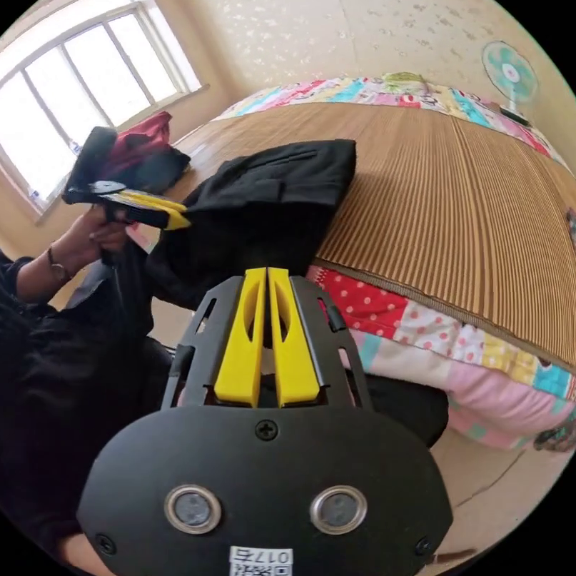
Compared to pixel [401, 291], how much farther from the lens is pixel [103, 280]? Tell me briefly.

Just about 15 cm.

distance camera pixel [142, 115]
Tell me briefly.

Pixel [142, 115] sits about 100 cm away.

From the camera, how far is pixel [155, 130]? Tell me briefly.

Estimated at 43 cm.

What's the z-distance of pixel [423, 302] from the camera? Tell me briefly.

20 cm, roughly.

